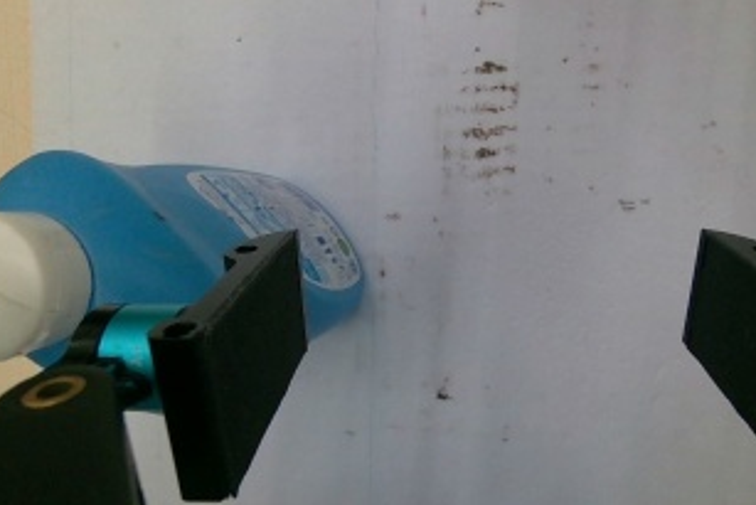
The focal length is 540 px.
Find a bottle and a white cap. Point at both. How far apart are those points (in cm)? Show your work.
Bottle: pixel (92, 232), depth ≈ 12.8 cm
White cap: pixel (11, 272), depth ≈ 10.8 cm
Offset in the image plane ≈ 0.9 cm
Depth offset = 12.8 − 10.8 = 2.0 cm
Total distance = √(offset in the image plane² + depth offset²) = √(0.9² + 2.0²) = 2.2 cm
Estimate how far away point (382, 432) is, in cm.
30.4
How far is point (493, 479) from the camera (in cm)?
30.0
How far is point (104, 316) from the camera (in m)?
0.08
